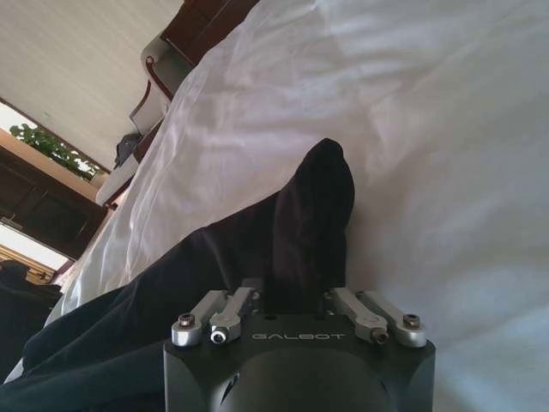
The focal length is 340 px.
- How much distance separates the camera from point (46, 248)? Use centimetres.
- 419.2 cm
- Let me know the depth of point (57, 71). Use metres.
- 3.526 m
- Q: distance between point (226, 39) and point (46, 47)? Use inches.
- 122.4 in
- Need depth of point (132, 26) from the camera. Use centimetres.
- 319.4 cm
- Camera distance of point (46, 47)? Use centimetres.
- 335.5 cm
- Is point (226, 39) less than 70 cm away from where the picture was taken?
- No
